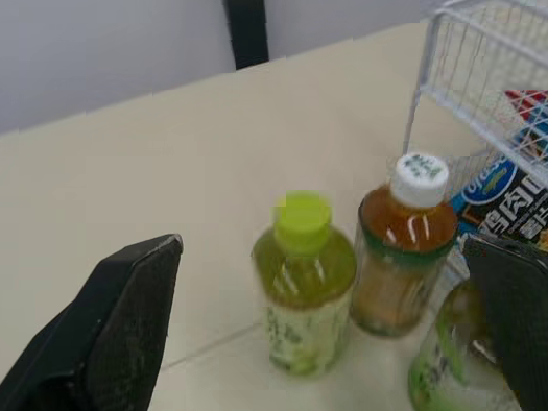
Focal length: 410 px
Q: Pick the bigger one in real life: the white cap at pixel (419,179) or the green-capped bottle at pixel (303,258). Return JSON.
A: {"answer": "green-capped bottle"}
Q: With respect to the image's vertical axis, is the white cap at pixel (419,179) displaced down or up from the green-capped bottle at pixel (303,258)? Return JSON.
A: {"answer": "up"}
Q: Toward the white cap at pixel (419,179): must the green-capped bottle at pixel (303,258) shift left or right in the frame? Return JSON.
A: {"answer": "right"}
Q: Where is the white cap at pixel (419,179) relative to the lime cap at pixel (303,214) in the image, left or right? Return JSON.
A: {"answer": "right"}
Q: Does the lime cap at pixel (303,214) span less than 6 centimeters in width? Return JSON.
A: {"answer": true}
